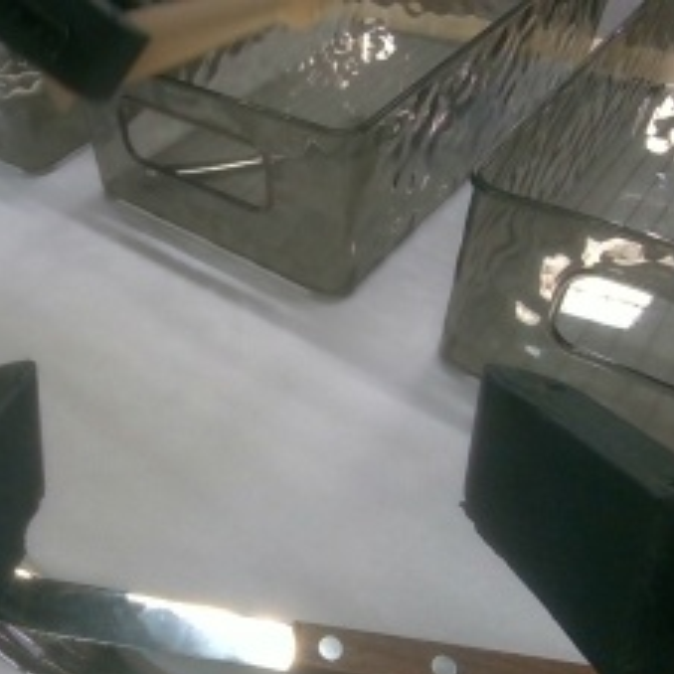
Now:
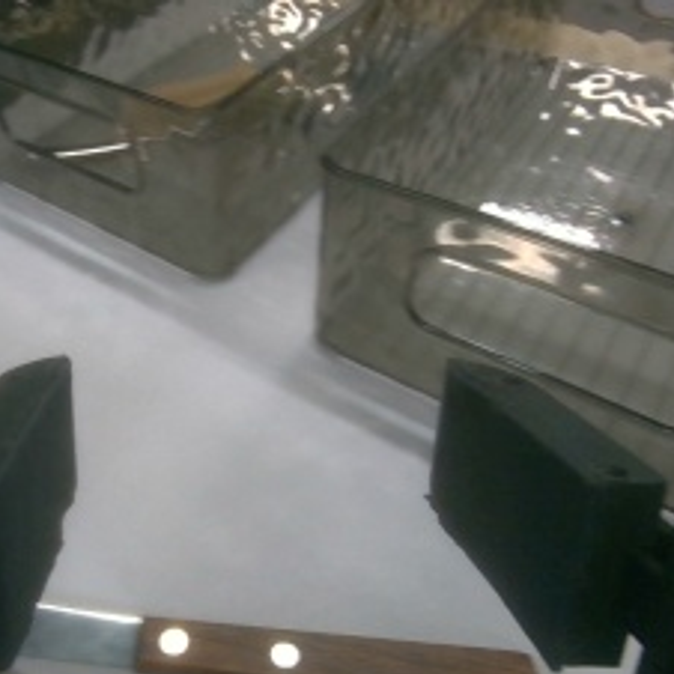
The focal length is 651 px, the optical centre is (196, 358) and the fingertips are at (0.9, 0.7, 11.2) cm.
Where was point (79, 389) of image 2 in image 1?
[198, 400]
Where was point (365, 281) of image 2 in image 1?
[505, 302]
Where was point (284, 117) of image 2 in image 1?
[413, 140]
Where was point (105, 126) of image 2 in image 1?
[226, 145]
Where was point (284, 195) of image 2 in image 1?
[405, 216]
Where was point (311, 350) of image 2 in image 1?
[436, 369]
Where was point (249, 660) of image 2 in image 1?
[406, 671]
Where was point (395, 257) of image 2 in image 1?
[541, 278]
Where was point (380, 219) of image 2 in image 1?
[528, 238]
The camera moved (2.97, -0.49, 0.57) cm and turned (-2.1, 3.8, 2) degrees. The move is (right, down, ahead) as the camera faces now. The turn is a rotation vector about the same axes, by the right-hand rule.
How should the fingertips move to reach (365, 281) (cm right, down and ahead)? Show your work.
Match in image 1: (505, 302)
Lens distortion: small
Without the rotation = (505, 302) rotated by (2.1, -3.8, -2) degrees = (452, 270)
Shift in x = 452 - 365 = 87 px
Pixels from centre = 452 - 196 = 256 px
Depth = (focal length × move right - pixels from centre × move ahead) / shift = (651 × 2.97 - 256 × 0.57) / 87 = (1933.47 - 145.92) / 87 = 1787.55 / 87 = 20.5 cm
Right of the camera = (x - centre x) × depth / focal length = (365 - 196) × 20.5 / 651 = 5.3 cm
Down from the camera = (y - centre y) × depth / focal length = (281 - 358) × 20.5 / 651 = -2.4 cm
Offset = (right, down, depth) - fingertips = (5.3, -2.4, 20.5) - (0.9, 0.7, 11.2) = (4.4, -3.1, 9.3) cm
Between the fingers? no
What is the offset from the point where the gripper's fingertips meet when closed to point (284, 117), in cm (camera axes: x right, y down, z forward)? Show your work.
Match in image 1: (413, 140)
Lens distortion: small
Without the rotation = (413, 140) rotated by (2.1, -3.8, -2) degrees = (360, 111)
Shift in x = 360 - 284 = 76 px
Pixels from centre = 360 - 196 = 164 px
Depth = (focal length × move right - pixels from centre × move ahead) / shift = (651 × 2.97 - 164 × 0.57) / 76 = (1933.47 - 93.48) / 76 = 1839.99 / 76 = 24.2 cm
Right of the camera = (x - centre x) × depth / focal length = (284 - 196) × 24.2 / 651 = 3.3 cm
Down from the camera = (y - centre y) × depth / focal length = (117 - 358) × 24.2 / 651 = -9.0 cm
Offset = (right, down, depth) - fingertips = (3.3, -9.0, 24.2) - (0.9, 0.7, 11.2) = (2.4, -9.7, 13.0) cm
Between the fingers? no
